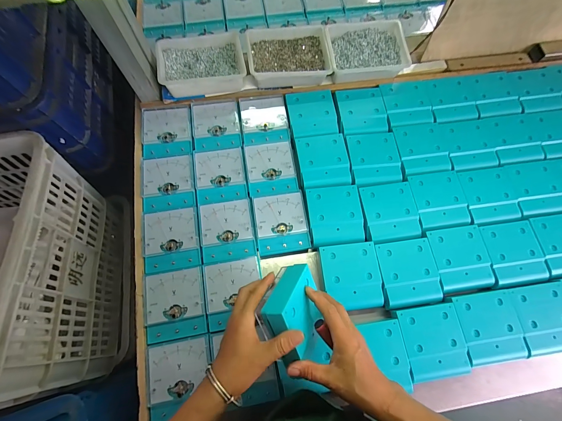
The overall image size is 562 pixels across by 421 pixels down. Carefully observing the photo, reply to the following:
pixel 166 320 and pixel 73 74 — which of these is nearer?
pixel 166 320

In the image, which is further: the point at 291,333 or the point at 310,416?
the point at 310,416

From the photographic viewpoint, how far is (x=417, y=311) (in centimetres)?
45.7

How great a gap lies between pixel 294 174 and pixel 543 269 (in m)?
0.484

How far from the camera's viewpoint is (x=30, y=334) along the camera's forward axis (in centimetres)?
39.8

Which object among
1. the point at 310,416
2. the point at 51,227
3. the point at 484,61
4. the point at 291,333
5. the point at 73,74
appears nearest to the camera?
the point at 291,333

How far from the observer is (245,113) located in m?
0.578

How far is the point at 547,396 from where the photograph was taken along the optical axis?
109.3 centimetres

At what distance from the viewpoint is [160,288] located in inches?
18.31

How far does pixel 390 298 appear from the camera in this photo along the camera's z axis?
1.529 ft

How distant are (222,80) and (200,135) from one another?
124 millimetres

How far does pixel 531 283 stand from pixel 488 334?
13.3 centimetres

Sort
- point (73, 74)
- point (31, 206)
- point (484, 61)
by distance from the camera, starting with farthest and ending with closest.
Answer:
point (484, 61)
point (73, 74)
point (31, 206)

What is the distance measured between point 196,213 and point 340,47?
0.465 metres

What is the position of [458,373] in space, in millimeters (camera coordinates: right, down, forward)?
(285, 262, 432)

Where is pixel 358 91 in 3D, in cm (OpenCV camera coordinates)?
(17.4, -26.8, 60.4)

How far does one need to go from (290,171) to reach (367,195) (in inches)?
6.20

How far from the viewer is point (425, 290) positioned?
471 millimetres

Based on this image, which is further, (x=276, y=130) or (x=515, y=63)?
(x=515, y=63)

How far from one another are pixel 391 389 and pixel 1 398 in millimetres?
494

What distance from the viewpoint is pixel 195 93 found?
0.568 m

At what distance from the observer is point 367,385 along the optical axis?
12.21 inches

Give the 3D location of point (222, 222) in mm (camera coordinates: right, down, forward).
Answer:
(-109, 23, 504)
